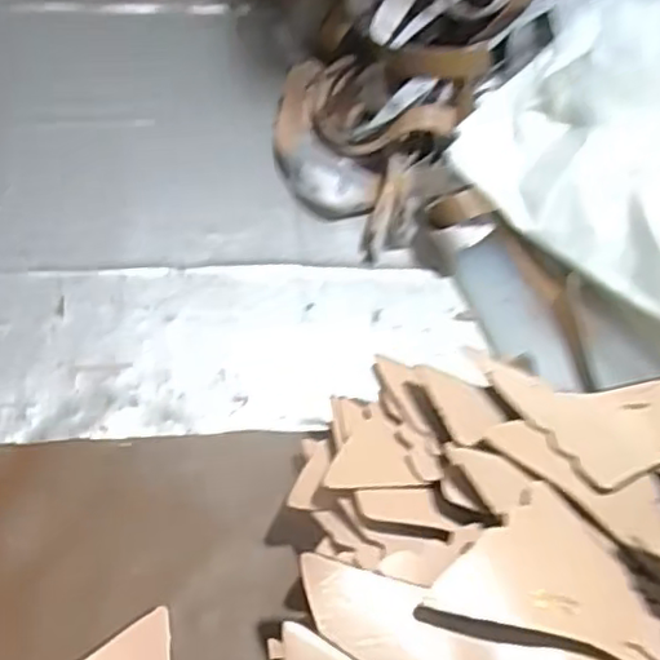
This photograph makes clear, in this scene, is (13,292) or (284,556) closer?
(284,556)

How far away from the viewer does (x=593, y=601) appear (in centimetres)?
44.7

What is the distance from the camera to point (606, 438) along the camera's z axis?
0.529 metres

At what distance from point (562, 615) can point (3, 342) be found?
414 mm

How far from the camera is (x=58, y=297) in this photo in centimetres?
58.5

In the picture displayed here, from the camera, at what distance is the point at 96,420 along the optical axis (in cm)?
53.4

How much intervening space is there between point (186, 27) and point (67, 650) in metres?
0.614

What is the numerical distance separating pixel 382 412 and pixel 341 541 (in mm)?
100

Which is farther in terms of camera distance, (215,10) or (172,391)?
(215,10)

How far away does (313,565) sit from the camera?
1.439 ft

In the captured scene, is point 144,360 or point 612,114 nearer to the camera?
point 144,360

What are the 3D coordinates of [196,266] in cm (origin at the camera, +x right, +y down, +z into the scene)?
(-11.1, -5.2, 62.4)

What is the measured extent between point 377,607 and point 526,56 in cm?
47.1

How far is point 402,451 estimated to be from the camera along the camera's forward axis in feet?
1.676

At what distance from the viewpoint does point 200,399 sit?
0.562m

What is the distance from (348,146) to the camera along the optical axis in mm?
729

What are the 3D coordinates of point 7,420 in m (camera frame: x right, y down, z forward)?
(-0.228, 0.064, 0.522)

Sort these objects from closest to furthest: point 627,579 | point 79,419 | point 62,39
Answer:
point 627,579
point 79,419
point 62,39

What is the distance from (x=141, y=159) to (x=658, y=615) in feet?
1.708

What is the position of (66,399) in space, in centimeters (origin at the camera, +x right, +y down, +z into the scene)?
(-19.1, 5.0, 53.9)

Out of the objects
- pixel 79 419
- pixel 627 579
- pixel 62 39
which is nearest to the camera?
pixel 627 579

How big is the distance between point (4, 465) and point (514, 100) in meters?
0.487

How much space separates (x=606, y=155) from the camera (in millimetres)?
636
